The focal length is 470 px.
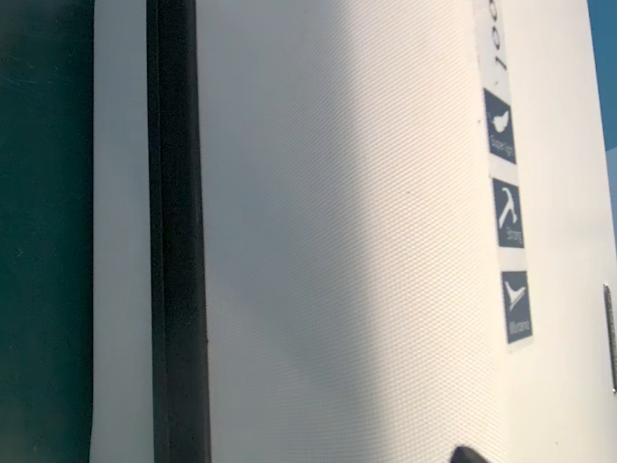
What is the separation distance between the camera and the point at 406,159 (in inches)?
5.25

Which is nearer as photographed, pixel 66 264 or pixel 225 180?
pixel 225 180

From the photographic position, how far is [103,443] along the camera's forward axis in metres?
0.224

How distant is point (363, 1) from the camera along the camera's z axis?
0.431ft

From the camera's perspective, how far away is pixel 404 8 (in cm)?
13.5

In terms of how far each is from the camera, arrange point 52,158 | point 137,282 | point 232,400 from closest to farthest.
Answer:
point 232,400
point 137,282
point 52,158

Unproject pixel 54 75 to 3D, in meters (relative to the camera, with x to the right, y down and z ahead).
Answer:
(-0.150, -0.085, 0.244)

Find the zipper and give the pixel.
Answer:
(173, 174)

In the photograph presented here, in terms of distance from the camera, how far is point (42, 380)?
238 millimetres

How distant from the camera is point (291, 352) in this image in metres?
0.144

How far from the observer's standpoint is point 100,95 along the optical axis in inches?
9.12

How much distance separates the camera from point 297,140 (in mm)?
136

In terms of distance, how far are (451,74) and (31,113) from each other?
218 mm

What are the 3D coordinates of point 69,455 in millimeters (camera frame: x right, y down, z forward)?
(-134, 117, 250)

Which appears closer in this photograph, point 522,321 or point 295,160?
point 295,160

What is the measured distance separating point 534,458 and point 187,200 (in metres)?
0.135

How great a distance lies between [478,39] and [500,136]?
0.029 m

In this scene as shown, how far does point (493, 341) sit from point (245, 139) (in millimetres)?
90
